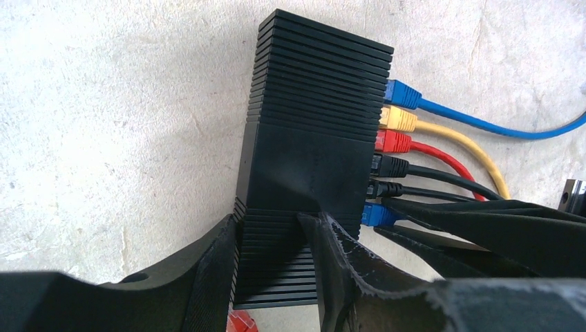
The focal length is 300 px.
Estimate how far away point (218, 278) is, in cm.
9.5
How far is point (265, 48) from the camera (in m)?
0.137
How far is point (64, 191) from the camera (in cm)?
13.2
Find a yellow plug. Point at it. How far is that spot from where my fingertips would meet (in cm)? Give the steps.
Where the fingertips would meet: at (281, 217), depth ≈ 14.8 cm
Yellow plug: at (397, 120), depth ≈ 17.1 cm
Ahead = object depth − fingertip depth = 17.1 − 14.8 = 2.3 cm
Right of the fingertips ≈ 6.6 cm
Down from the fingertips ≈ -5.2 cm
Distance = √(ahead² + right² + down²) = √(2.3² + 6.6² + (-5.2)²) = 8.7 cm
